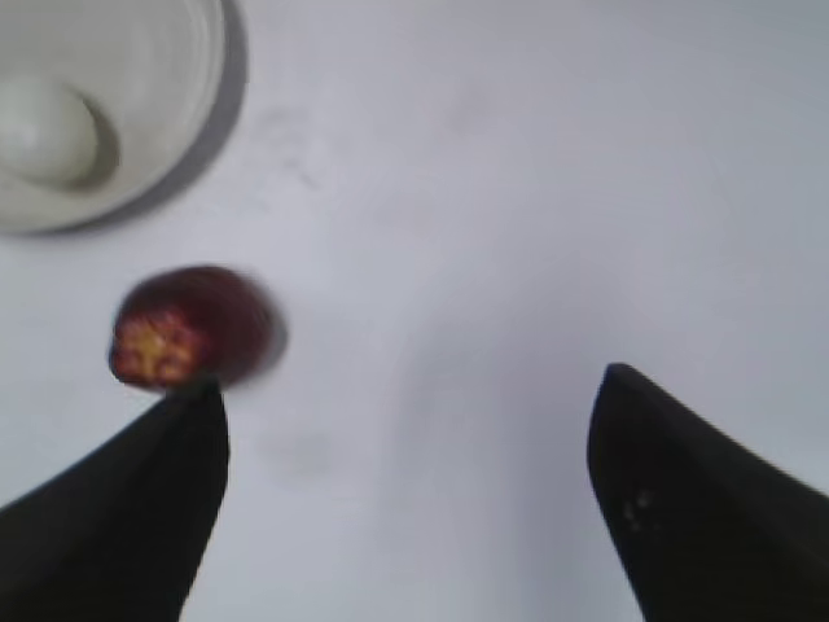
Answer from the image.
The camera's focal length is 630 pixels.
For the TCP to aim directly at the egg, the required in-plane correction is 182 mm to the left and 9 mm up.
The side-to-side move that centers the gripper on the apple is 100 mm to the left.
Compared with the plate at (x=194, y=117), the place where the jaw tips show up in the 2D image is lower.
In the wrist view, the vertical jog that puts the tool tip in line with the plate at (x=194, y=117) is 15 mm up.
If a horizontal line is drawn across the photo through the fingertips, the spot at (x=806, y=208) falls above it.
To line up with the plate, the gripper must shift left.
